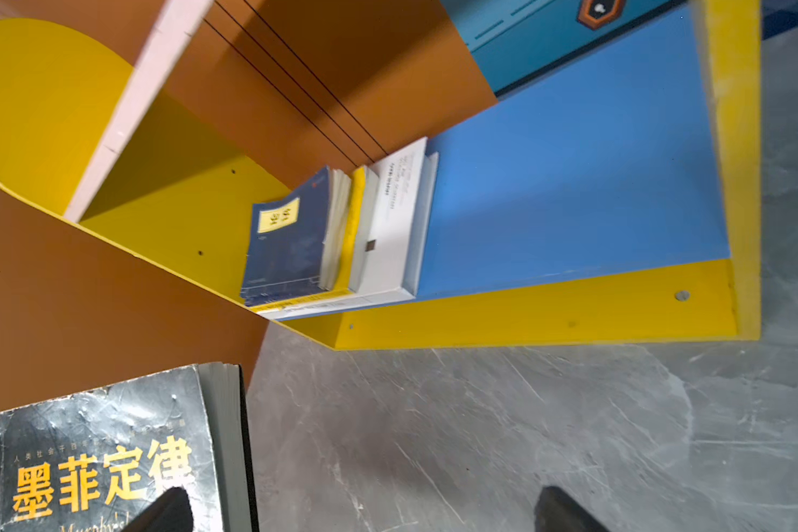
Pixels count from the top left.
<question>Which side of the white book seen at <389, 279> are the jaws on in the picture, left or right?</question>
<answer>left</answer>
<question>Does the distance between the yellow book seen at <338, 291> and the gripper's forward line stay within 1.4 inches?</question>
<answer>nope</answer>
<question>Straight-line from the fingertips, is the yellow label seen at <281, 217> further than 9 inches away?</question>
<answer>yep</answer>
